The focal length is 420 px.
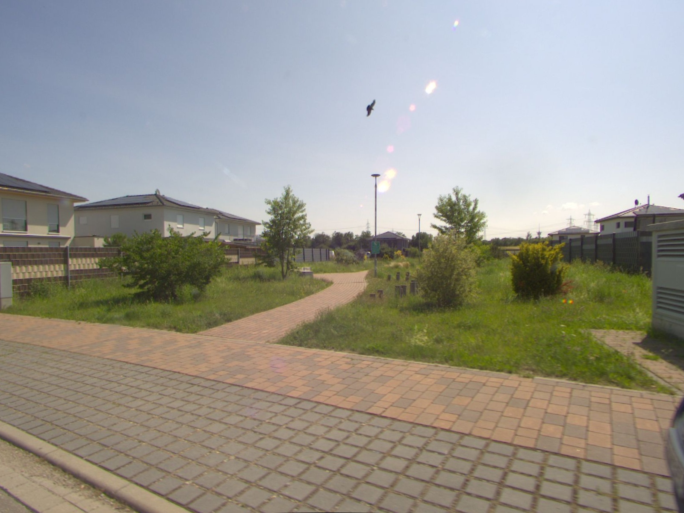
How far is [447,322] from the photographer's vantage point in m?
7.86

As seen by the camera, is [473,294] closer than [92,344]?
No

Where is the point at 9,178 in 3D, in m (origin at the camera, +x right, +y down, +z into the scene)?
(-23.45, -5.28, 28.74)

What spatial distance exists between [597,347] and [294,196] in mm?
17603

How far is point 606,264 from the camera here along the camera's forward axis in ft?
57.9

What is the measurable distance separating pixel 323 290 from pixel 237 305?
6.01 metres

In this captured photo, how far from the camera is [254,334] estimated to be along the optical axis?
7.48m

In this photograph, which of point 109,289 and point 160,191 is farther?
point 160,191

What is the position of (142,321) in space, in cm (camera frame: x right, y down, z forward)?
(-433, 136, 891)

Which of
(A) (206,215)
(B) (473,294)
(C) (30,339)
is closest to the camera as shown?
(C) (30,339)

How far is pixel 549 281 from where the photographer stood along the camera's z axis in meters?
10.9

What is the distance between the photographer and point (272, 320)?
903cm

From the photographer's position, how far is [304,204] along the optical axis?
820 inches

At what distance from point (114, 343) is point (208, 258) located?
6.11m

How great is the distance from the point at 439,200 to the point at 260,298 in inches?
599

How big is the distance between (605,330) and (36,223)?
34.8m

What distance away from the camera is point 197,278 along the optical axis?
12.3 m

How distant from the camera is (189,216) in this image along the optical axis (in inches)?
1693

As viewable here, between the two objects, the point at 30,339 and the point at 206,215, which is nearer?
the point at 30,339

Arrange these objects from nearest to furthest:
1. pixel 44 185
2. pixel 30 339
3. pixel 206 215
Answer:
1. pixel 30 339
2. pixel 44 185
3. pixel 206 215

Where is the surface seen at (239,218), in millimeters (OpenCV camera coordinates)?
(-14520, -5141, 58823)

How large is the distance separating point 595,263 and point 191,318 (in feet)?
58.1

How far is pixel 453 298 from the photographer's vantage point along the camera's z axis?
10281mm
